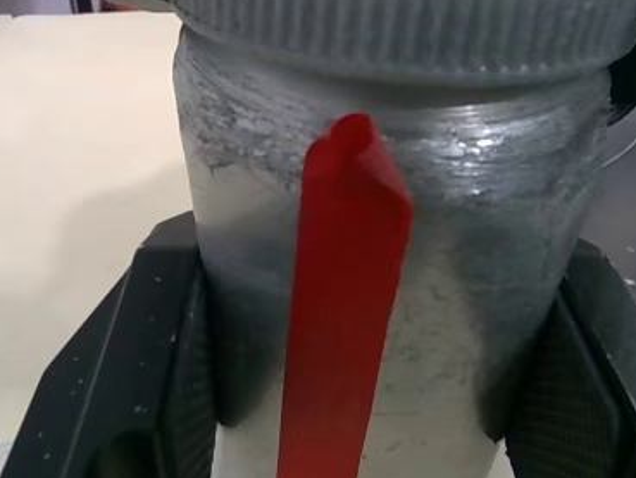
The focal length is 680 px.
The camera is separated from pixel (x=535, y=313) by 71 mm.
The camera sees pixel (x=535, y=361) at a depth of 78 mm.
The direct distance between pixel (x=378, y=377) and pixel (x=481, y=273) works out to 15 mm.
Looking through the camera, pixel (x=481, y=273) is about 63 mm away.
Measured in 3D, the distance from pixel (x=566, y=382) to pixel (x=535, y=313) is 7 mm.
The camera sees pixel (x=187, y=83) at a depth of 64 mm.
